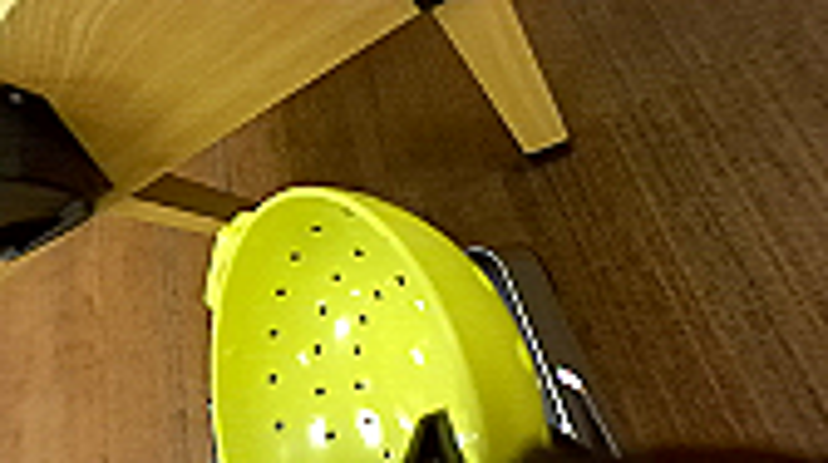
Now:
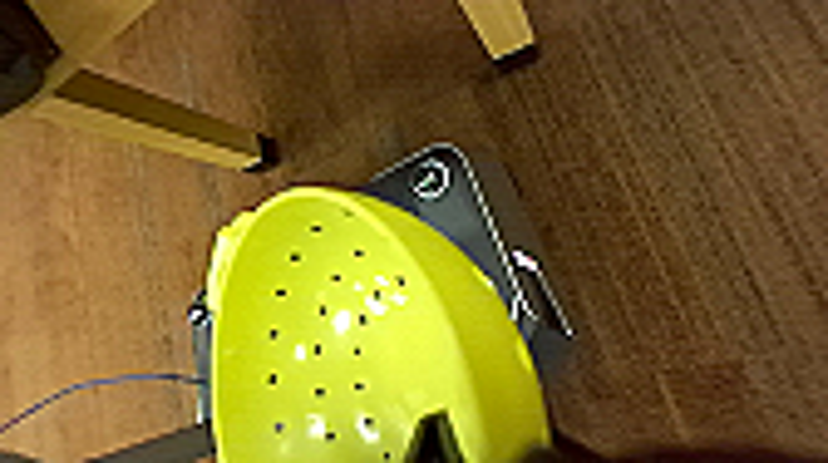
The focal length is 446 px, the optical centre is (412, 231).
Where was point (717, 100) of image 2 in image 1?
[762, 204]
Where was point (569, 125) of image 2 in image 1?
[604, 219]
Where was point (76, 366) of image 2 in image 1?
[87, 435]
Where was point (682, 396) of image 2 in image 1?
out of view
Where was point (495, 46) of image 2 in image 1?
[525, 140]
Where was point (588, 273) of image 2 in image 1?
[632, 380]
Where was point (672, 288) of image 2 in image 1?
[725, 401]
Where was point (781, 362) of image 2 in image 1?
out of view
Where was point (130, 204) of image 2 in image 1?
[155, 271]
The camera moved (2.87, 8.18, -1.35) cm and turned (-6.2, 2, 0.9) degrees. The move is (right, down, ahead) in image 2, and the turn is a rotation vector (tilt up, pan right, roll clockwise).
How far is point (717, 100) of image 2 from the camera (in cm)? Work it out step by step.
Match in image 1: (762, 204)
Lens distortion: small
Corrected for the turn = (762, 204) rotated by (6.2, -2, -0.9) degrees = (741, 151)
Shift in y = 151 - 100 = 51 px
Pixels from centre = 151 - 231 = -80 px
Depth = (focal length × move down - pixels from centre × move ahead) / shift = (446 × 8.18 - (-80) × (-1.35)) / 51 = (3648.28 - 108) / 51 = 3540.28 / 51 = 69.4 cm
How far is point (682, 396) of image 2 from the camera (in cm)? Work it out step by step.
Match in image 1: out of view, so can't triangulate
Depth by eye ≈ 70.1 cm
